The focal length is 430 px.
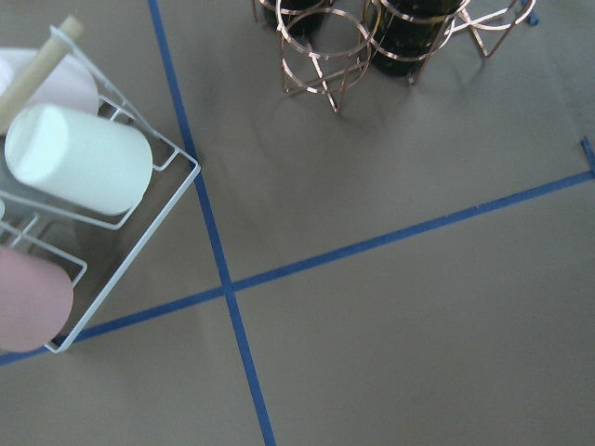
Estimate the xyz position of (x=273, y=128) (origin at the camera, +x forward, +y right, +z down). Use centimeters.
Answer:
(46.5, -2.6, -10.4)

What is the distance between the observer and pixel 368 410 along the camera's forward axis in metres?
0.42

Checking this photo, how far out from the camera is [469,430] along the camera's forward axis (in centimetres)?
41.1

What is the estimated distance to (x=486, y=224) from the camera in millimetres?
444

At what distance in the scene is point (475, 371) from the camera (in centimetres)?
42.0

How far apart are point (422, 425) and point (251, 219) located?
10.27 inches

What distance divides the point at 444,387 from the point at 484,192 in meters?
0.20

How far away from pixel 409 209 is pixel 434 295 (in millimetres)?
90

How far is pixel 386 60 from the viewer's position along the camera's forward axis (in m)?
0.45

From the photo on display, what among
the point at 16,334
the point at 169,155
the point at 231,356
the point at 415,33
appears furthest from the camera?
the point at 169,155

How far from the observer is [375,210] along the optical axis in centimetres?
44.8

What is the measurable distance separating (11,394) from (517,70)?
24.52 inches

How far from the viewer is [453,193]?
44.9 cm

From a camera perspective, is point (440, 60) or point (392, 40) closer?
point (392, 40)

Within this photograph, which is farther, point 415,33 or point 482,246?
point 482,246

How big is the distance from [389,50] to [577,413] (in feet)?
1.30

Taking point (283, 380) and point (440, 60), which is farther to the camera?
point (440, 60)

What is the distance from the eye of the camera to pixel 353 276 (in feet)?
1.44

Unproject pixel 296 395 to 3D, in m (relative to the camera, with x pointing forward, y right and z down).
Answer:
(0.419, -0.002, 0.165)

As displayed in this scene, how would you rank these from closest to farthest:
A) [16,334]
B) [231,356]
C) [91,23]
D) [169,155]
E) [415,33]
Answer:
[16,334], [415,33], [231,356], [169,155], [91,23]

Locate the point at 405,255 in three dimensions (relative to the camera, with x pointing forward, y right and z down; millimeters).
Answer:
(440, 110, 30)

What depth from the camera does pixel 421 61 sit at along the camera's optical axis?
0.45 m

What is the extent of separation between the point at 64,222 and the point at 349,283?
0.30m
